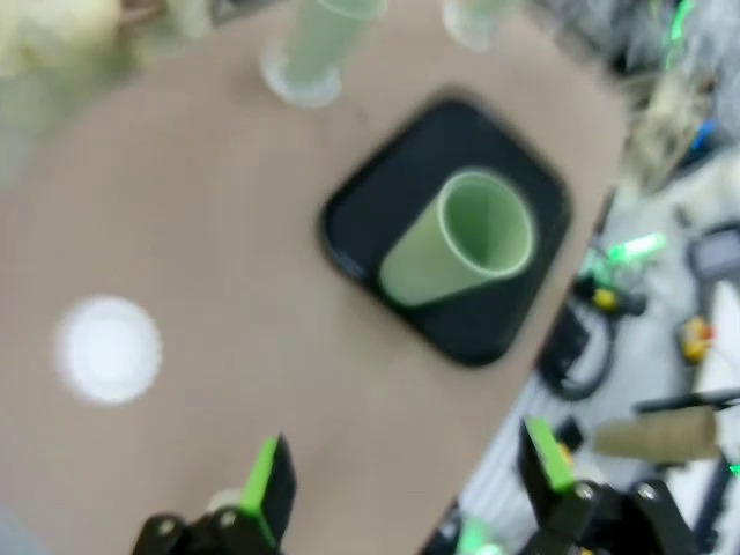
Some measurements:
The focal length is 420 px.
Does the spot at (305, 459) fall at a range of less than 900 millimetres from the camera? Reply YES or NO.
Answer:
YES
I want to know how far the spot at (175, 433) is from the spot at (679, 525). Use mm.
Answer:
About 388 millimetres
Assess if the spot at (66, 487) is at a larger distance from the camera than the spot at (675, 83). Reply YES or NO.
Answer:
NO
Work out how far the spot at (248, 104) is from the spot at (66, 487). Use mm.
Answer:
About 459 millimetres
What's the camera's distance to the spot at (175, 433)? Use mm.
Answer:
About 347 millimetres
